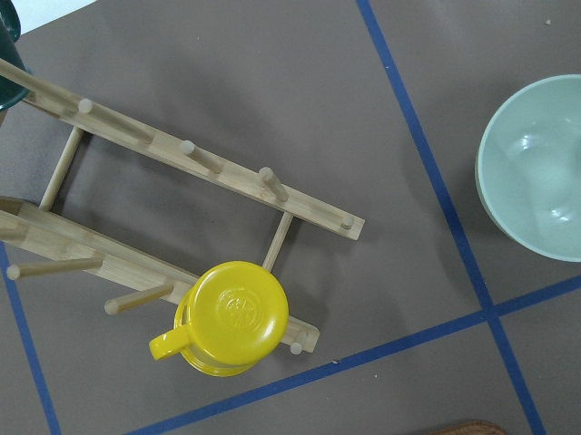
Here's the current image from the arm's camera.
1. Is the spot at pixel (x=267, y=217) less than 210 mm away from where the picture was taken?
no
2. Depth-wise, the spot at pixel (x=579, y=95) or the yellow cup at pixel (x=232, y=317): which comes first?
the yellow cup at pixel (x=232, y=317)
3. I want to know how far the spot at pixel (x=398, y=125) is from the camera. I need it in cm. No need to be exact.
37 cm
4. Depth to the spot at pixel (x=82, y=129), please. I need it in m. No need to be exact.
0.40 m
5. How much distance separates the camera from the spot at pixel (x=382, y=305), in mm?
362 mm
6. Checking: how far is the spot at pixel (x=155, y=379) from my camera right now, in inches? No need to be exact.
15 in
